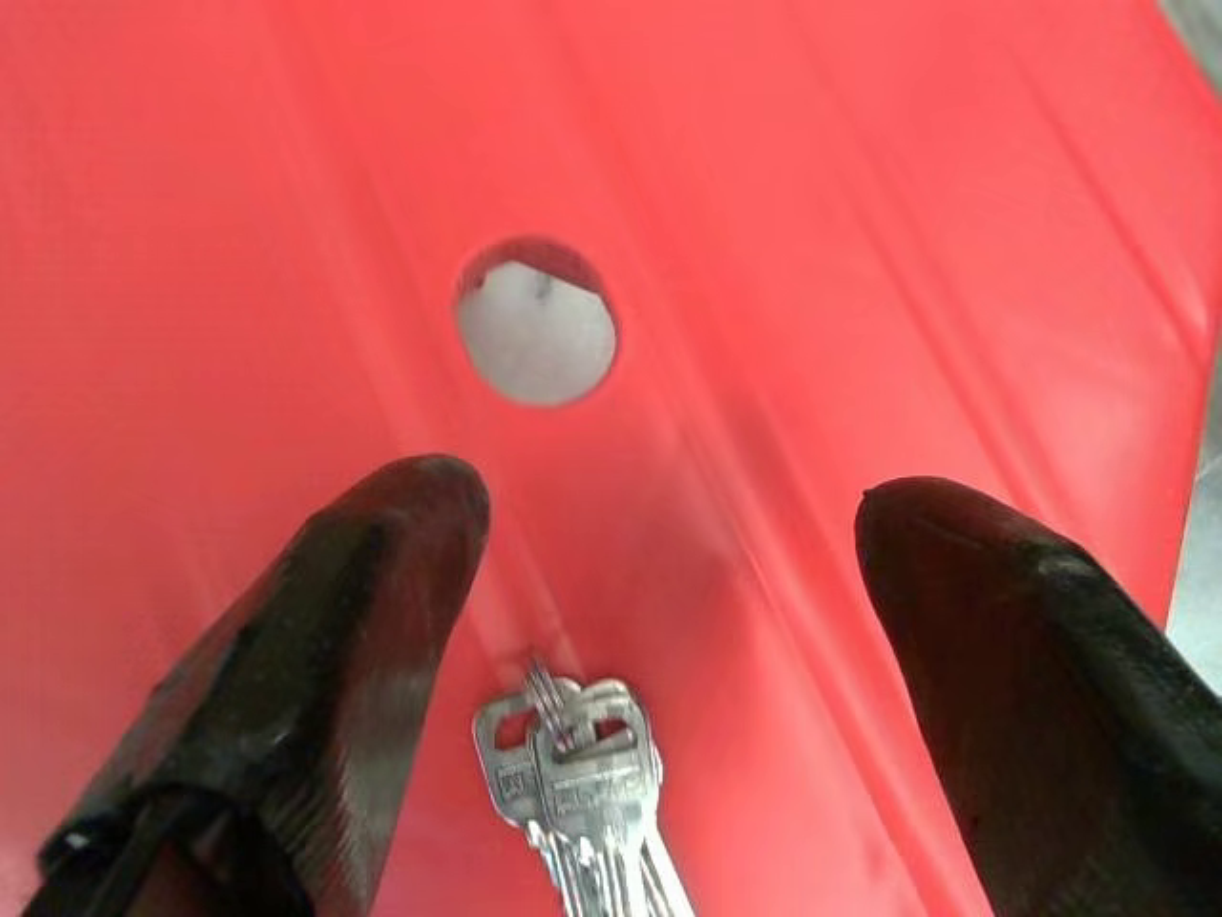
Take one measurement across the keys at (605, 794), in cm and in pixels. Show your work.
Physical size ≈ 2.4 cm
Edge pixels: (507, 822), (663, 778)
Apparent size = √((663 − 507)² + (822 − 778)²) = 162 px
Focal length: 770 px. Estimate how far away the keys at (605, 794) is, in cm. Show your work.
Depth = focal length × physical size / apparent size = 770 × 2.4 / 162 = 11.4 cm
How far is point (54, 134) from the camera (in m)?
0.142
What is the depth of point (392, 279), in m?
0.141
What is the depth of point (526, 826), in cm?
11.4
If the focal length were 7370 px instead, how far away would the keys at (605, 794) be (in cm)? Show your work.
Depth = focal length × physical size / apparent size = 7370 × 2.4 / 162 = 109.2 cm
